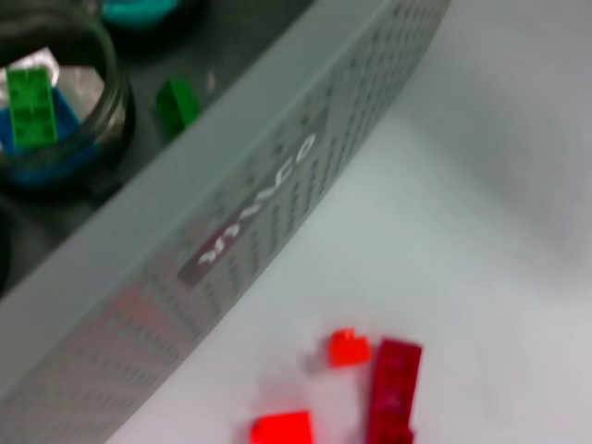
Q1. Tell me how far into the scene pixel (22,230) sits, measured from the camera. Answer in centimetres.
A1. 23.7 centimetres.

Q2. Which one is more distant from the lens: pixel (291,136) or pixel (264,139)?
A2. Pixel (291,136).

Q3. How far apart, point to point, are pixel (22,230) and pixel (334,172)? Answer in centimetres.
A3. 13.2 centimetres.

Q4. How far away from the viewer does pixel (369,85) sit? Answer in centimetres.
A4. 17.2 centimetres.

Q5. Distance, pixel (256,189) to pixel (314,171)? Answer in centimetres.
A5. 5.0 centimetres.

